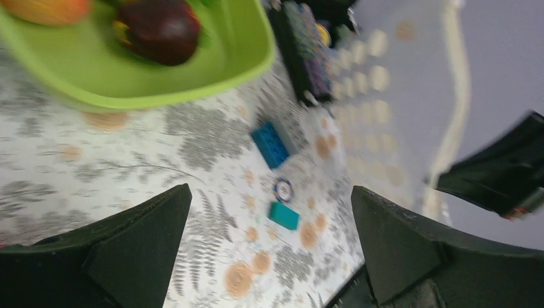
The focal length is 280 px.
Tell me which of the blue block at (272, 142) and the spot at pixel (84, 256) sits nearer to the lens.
spot at pixel (84, 256)
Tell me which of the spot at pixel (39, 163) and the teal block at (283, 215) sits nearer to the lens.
spot at pixel (39, 163)
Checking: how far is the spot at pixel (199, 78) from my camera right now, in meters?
0.358
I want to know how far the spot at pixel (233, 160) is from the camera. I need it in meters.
0.370
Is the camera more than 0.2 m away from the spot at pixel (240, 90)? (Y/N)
Y
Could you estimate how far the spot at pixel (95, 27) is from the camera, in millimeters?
283
